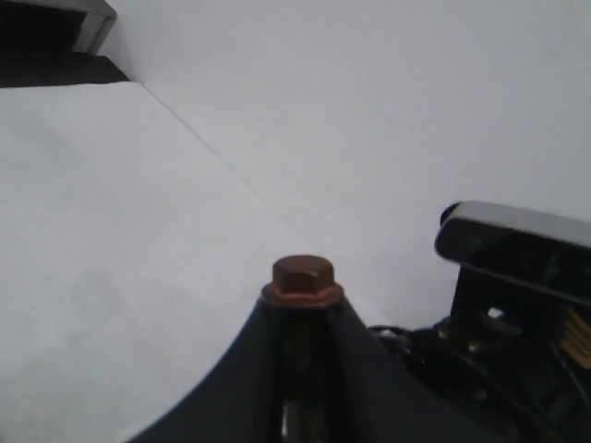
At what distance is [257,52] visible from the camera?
626mm

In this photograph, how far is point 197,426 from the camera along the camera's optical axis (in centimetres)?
6.4

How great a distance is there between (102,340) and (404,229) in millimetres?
404

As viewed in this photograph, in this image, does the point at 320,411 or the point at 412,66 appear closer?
the point at 320,411

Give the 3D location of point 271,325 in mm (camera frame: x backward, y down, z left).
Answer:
(-97, 26, 5)

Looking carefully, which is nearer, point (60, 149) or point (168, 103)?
point (60, 149)

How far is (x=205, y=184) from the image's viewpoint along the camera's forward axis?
0.648 m

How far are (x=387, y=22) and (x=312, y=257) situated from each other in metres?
0.504

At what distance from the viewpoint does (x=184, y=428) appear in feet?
0.208

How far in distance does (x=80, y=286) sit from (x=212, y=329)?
5.42 inches

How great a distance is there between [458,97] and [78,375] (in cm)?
48.4

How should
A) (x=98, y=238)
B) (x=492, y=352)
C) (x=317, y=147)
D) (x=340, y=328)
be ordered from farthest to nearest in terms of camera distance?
(x=317, y=147), (x=98, y=238), (x=492, y=352), (x=340, y=328)

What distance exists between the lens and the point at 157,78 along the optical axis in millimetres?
699

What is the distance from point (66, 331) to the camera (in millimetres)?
375

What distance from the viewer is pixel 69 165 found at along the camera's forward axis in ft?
1.663

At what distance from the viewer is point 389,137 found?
59.5 centimetres

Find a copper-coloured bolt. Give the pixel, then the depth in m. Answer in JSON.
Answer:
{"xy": [302, 281], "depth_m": 0.107}

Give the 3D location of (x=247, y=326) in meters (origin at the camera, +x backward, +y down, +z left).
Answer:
(-0.098, 0.027, 0.011)
